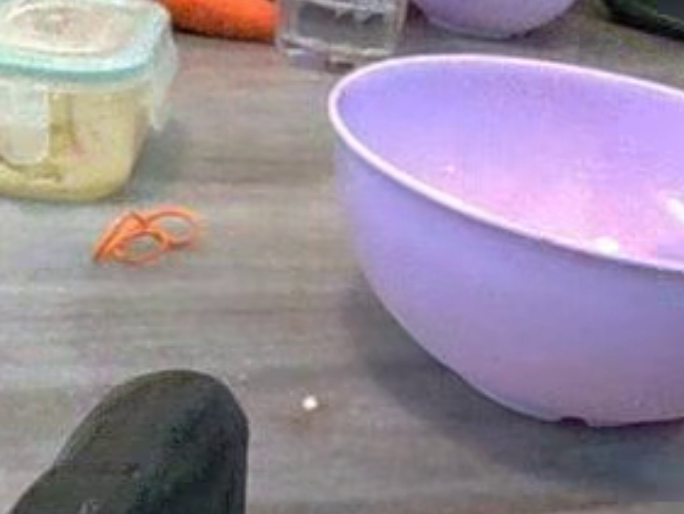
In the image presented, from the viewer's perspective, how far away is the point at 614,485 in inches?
8.69

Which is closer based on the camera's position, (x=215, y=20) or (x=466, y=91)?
(x=466, y=91)

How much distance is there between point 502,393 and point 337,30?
0.302 metres

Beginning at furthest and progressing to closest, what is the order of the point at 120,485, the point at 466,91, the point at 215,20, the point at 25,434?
the point at 215,20, the point at 466,91, the point at 25,434, the point at 120,485

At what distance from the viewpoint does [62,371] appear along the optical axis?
240mm

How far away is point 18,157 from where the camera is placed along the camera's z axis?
31.4 cm

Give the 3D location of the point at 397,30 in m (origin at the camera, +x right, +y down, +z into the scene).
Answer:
(0.030, -0.112, 0.512)

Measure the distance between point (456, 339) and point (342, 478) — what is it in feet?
0.133

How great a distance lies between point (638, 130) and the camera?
304 mm

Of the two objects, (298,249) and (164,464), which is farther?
(298,249)

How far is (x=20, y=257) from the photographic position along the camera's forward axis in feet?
0.951

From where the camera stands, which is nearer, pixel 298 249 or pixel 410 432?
pixel 410 432

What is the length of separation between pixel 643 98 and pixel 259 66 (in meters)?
0.229

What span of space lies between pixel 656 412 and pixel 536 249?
59 mm

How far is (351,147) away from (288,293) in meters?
0.077

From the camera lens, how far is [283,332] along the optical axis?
0.878 feet

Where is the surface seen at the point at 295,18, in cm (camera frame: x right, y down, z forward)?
(-2.0, -11.3, 49.7)

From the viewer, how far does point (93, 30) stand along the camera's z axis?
33.7cm

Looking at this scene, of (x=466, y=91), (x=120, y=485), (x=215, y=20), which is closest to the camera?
(x=120, y=485)

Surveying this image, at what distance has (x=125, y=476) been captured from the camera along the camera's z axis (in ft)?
0.249

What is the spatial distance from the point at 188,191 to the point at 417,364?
0.122 metres

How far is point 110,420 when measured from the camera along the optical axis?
9.0 centimetres

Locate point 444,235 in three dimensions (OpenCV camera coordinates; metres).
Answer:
(0.021, -0.004, 0.204)
